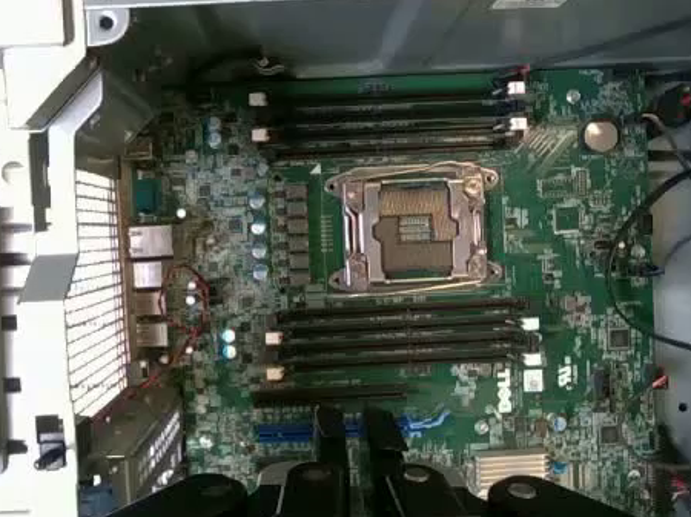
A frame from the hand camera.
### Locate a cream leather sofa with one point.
I can't answer that: there isn't a cream leather sofa in the photo.

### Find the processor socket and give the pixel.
415,230

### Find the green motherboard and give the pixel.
555,226

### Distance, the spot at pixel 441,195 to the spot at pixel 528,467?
around 17.0 centimeters

